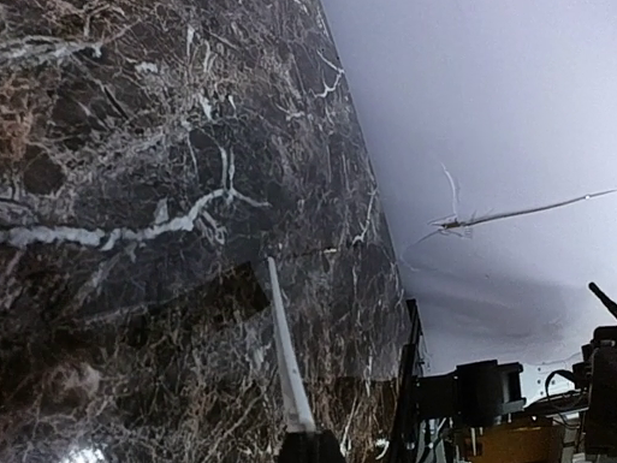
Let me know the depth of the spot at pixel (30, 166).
10.8cm.
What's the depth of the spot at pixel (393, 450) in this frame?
42.6cm.
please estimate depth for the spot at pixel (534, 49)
52.6cm.
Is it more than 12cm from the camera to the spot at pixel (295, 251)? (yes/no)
Yes.
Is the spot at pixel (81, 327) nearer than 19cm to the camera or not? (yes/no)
Yes.
